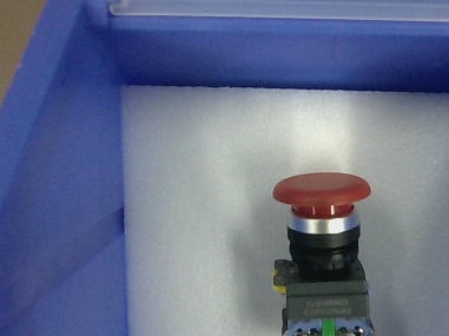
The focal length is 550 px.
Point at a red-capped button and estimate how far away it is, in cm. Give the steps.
Position in the image: (316, 195)
Endpoints: (273, 195), (368, 195)
Size in the image = 368 - 273 = 95 px
Physical size ~ 3.7 cm
Depth = focal length * physical size / size in the image = 550 * 3.7 / 95 = 21.4 cm
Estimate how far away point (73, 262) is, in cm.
18.3
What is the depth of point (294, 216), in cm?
21.2
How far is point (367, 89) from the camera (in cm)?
23.5
